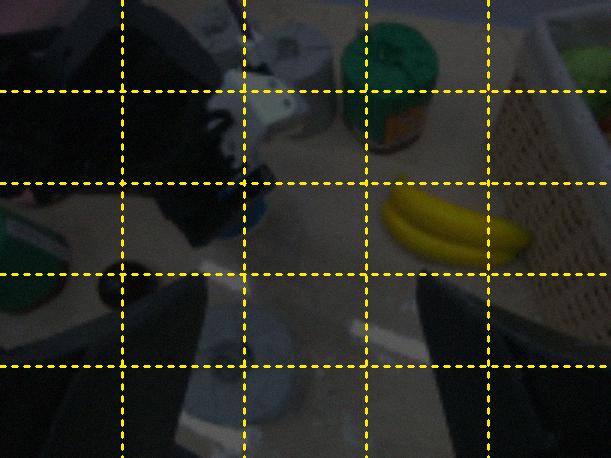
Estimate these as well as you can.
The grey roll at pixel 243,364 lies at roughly 0.326 metres from the camera.
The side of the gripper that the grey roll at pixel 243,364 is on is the left.
